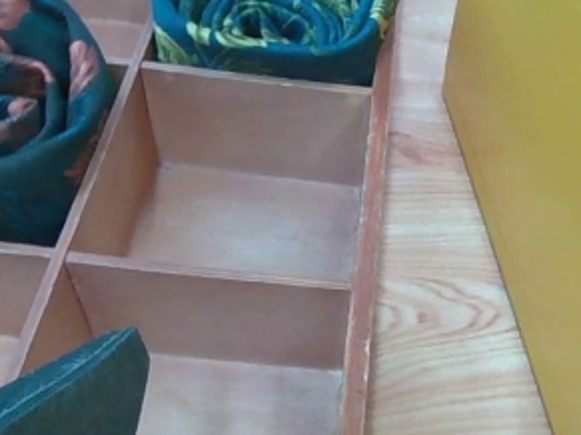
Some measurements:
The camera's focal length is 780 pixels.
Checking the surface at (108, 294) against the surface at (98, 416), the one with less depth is the surface at (98, 416).
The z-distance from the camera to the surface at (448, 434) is twenty-four centimetres.
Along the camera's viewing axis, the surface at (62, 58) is twenty-six centimetres out.
